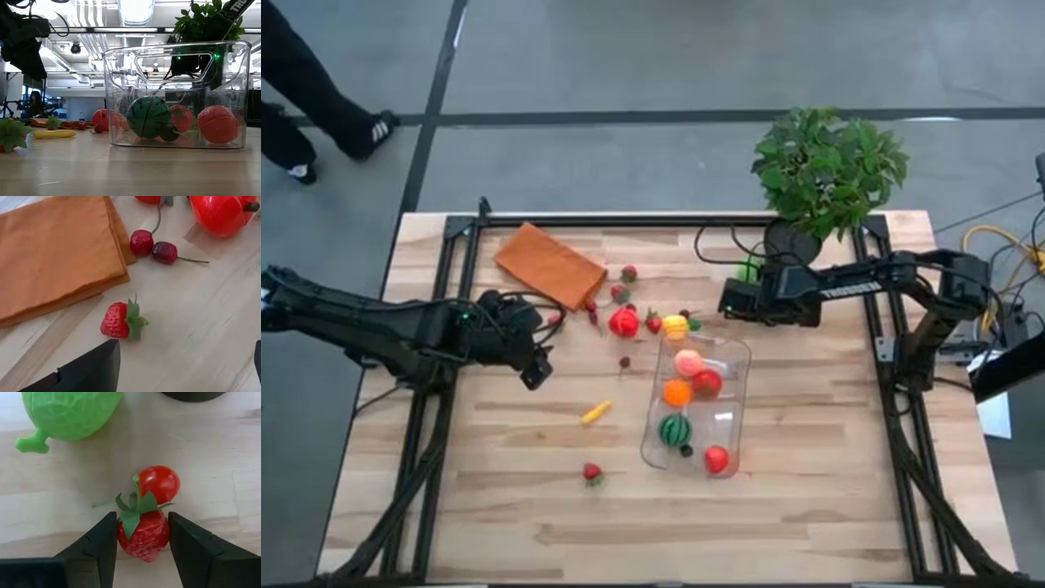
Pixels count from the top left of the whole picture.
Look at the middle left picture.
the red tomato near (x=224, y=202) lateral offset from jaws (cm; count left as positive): -4.0
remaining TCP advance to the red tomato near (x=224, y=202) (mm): 141
